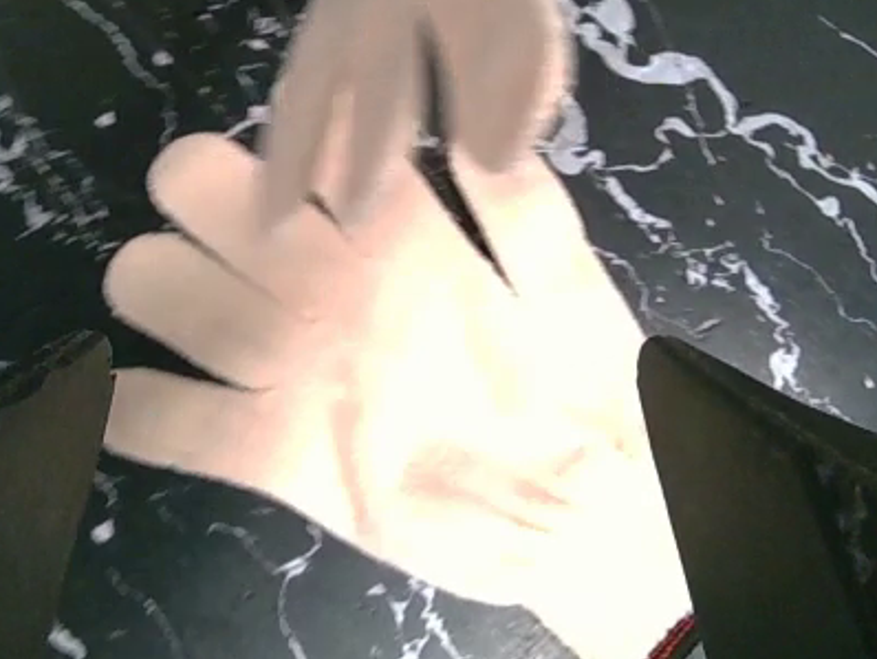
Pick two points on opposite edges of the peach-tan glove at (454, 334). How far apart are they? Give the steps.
Real span ≈ 13.2 cm
Edge pixels: (355, 542), (539, 159)
Span in the image = √((539 − 355)² + (542 − 159)²) = 425 px
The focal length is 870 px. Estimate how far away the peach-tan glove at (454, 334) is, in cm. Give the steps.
Depth = focal length × real span ÷ span in the image = 870 × 13.2 ÷ 425 = 27.0 cm
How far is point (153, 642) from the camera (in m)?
0.252
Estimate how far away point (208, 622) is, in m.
0.255
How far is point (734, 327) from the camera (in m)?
0.282
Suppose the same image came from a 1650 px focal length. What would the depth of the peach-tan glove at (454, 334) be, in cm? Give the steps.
Depth = focal length × real span ÷ span in the image = 1650 × 13.2 ÷ 425 = 51.2 cm
